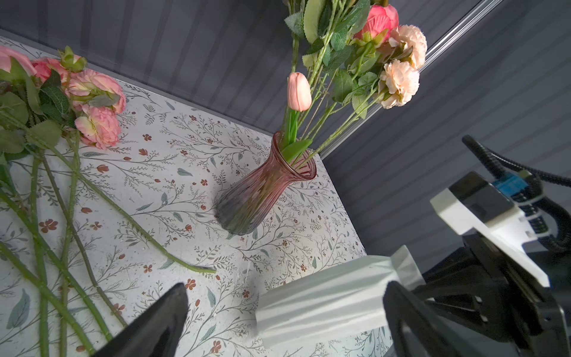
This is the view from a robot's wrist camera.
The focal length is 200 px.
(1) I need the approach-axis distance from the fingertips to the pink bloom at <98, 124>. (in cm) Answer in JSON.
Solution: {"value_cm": 27.1}
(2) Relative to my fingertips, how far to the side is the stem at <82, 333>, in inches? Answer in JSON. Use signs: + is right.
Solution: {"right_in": -9.0}
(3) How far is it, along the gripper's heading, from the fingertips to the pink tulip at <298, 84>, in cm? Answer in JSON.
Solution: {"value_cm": 21.9}
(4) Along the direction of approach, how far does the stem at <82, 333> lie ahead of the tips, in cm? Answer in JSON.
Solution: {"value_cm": 7.0}
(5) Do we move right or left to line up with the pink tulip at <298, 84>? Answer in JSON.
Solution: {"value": "right"}
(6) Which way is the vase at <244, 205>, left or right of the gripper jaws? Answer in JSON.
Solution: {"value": "left"}
